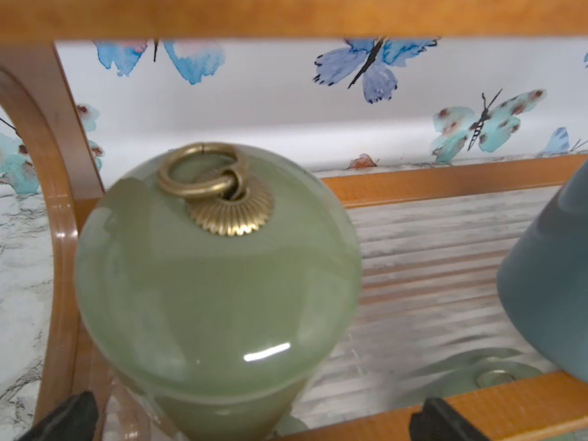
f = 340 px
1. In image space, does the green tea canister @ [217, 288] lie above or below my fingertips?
The green tea canister @ [217, 288] appears above the fingertips in the picture.
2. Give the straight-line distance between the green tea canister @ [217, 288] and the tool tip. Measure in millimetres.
Looks like 43 mm.
